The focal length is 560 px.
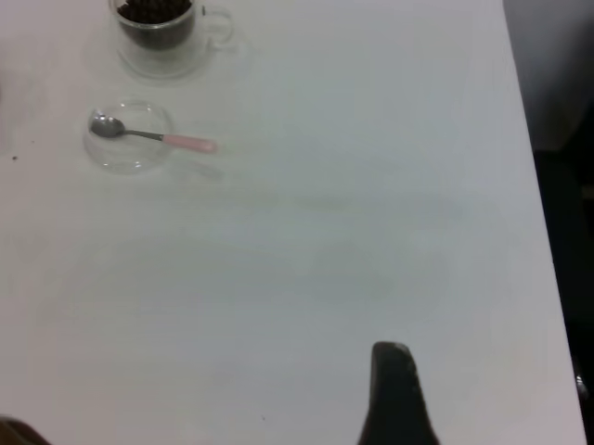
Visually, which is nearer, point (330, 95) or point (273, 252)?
point (273, 252)

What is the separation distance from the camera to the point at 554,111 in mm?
910

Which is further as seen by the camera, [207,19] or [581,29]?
[581,29]

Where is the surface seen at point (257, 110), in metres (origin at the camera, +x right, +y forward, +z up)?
(-0.036, 0.587, 0.122)

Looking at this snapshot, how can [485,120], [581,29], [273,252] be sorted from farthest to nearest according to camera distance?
[581,29] > [485,120] > [273,252]

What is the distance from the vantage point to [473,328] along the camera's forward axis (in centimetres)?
48.1

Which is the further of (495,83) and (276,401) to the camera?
(495,83)

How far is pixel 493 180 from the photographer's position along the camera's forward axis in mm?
554

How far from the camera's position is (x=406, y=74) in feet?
2.022

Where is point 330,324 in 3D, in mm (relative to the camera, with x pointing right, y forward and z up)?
(33, 478, -83)

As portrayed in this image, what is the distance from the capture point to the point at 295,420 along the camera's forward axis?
1.445 feet

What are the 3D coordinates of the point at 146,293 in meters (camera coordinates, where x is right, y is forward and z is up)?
(-0.126, 0.487, -0.057)

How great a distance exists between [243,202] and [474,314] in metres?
0.230

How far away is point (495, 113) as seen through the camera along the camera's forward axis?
0.594 m

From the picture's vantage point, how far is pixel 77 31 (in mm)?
631

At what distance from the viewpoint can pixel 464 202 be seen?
0.540m

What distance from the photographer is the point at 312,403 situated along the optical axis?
447mm

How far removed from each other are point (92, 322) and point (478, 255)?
1.121ft

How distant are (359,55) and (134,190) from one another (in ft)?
0.946

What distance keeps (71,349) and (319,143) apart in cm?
29.7

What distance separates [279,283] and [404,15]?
367mm

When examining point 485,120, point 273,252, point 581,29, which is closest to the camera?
point 273,252

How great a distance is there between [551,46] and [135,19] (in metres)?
0.599
